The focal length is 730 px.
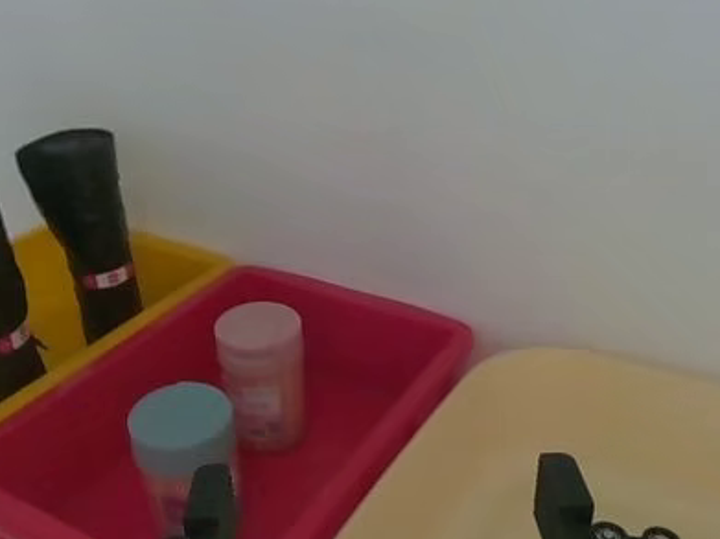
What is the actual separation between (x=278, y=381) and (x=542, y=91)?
0.676 feet

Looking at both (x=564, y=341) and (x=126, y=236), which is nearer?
(x=564, y=341)

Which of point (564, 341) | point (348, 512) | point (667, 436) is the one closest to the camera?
point (348, 512)

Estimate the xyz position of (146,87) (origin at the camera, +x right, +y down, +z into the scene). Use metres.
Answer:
(-0.142, -0.121, 0.490)

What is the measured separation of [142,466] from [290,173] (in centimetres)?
20.9

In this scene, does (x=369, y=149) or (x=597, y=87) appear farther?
(x=369, y=149)

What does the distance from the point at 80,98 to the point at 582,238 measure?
363 mm

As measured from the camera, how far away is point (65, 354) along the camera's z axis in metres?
0.53

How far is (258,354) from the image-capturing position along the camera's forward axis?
39.1 centimetres

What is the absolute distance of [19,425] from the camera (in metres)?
0.35

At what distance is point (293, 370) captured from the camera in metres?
0.41

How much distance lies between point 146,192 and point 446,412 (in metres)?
0.30

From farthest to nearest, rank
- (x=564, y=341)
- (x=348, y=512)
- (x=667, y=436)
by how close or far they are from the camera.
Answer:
(x=564, y=341)
(x=667, y=436)
(x=348, y=512)

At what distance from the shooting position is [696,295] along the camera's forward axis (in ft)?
1.19

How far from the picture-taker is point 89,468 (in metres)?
0.40

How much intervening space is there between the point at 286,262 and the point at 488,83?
0.19 metres

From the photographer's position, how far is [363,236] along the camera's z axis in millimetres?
454

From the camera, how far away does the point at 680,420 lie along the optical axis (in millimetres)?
370

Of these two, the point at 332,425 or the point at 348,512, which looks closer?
the point at 348,512

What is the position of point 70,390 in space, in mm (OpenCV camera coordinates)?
(-153, 64, 378)

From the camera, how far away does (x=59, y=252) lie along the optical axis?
1.804 feet

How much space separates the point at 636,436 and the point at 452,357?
108 millimetres

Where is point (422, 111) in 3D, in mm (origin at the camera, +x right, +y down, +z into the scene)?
(34, -86, 401)
